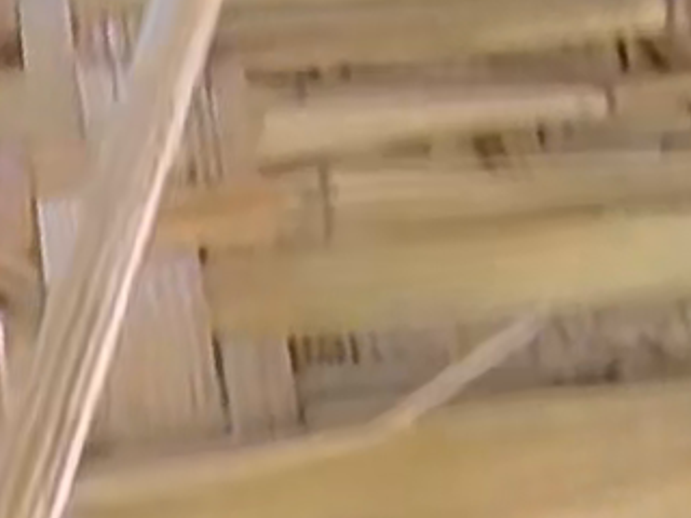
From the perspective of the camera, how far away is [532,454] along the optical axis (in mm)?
438

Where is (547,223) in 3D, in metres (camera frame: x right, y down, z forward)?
(0.063, -0.011, 0.485)

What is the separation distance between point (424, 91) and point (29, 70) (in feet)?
0.431

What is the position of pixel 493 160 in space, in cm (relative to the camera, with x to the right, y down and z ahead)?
(4.8, -3.2, 49.7)

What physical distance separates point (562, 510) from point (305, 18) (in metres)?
0.180

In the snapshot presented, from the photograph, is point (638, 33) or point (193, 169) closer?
point (193, 169)

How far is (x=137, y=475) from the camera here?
426 mm

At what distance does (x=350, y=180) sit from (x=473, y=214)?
0.040 m

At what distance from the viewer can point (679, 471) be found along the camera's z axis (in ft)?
1.451

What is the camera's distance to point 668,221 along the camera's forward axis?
48.9 centimetres

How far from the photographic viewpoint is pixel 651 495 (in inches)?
17.34

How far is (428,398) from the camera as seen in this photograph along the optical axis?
1.432ft

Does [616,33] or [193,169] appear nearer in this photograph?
[193,169]

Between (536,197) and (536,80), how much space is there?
46 millimetres

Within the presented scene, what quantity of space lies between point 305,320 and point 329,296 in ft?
0.035

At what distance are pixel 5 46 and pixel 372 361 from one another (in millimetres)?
162

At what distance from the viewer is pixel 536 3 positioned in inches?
20.53

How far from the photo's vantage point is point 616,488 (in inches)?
17.33

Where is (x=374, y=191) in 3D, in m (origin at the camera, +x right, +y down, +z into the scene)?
(0.009, -0.022, 0.485)

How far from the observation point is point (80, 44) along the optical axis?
0.502 meters
